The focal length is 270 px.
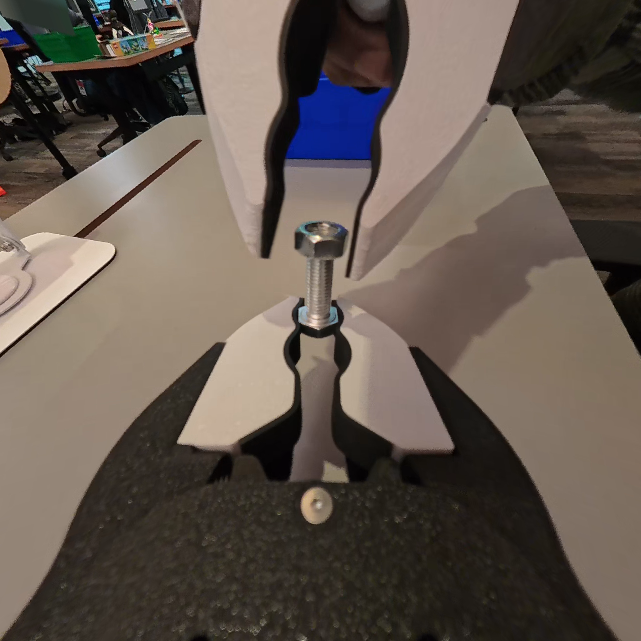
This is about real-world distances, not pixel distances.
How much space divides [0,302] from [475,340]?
0.459 meters

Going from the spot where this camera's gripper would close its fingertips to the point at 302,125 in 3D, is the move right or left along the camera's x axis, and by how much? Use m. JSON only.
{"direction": "left", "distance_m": 0.026}

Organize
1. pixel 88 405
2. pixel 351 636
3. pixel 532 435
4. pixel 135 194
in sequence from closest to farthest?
pixel 351 636 → pixel 532 435 → pixel 88 405 → pixel 135 194

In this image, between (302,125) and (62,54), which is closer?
(302,125)

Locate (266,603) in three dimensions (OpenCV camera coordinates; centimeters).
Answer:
(-0.8, 4.1, 3.9)

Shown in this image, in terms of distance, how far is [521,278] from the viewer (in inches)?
9.70

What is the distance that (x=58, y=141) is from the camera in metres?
3.059

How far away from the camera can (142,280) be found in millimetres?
295

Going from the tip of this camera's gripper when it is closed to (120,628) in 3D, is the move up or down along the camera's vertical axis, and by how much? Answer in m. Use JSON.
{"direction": "down", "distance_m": 0.051}

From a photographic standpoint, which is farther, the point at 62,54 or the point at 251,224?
the point at 62,54

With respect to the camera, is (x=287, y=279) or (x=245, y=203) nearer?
(x=245, y=203)

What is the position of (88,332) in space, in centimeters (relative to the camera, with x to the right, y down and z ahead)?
(-21.9, 1.2, 25.5)

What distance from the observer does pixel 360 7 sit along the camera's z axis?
9.5cm

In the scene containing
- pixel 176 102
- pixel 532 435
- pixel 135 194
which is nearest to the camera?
pixel 532 435

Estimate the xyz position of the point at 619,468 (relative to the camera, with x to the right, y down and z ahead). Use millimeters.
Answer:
(170, 84, 153)

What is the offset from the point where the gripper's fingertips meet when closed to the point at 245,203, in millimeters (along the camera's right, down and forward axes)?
(-21, -24, -65)

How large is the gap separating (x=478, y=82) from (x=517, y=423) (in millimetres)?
187

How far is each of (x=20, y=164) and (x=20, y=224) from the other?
3.735m

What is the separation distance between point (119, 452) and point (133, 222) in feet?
1.350

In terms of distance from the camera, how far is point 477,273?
25.5cm

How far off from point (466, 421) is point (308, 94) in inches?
4.81

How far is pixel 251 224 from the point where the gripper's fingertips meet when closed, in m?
0.068

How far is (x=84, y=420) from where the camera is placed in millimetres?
201

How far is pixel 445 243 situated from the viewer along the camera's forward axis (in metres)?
0.286

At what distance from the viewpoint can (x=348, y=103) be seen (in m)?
0.360

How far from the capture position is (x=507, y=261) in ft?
0.858

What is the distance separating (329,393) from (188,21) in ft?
0.613
